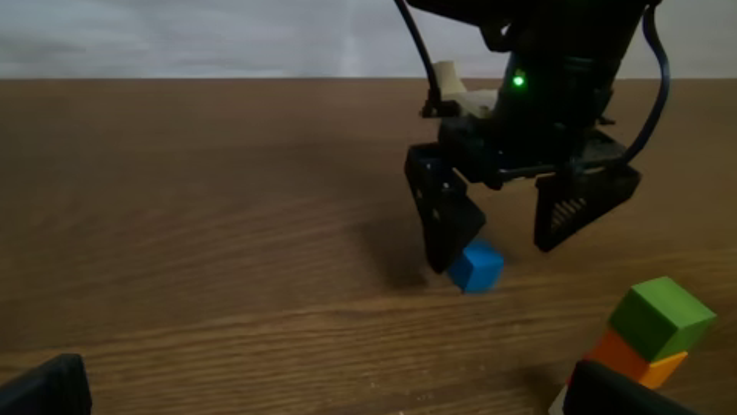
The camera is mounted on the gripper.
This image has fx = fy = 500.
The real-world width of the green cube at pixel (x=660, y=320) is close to 3.7 centimeters.
